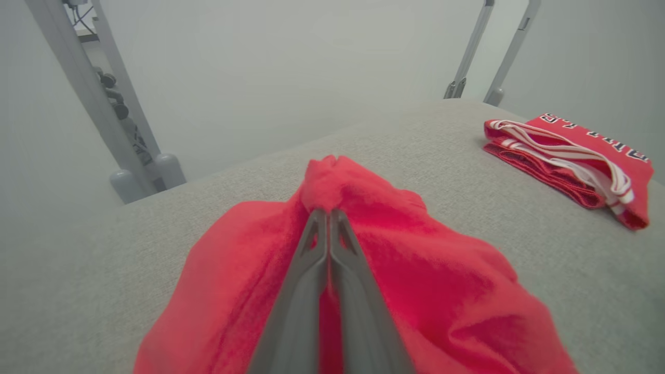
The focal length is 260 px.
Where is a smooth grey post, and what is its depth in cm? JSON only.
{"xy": [95, 105], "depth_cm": 37.5}
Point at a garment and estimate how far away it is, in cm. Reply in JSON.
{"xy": [580, 161], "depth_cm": 27.4}
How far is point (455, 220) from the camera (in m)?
0.229
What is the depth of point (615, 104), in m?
0.672
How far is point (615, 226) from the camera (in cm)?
24.4
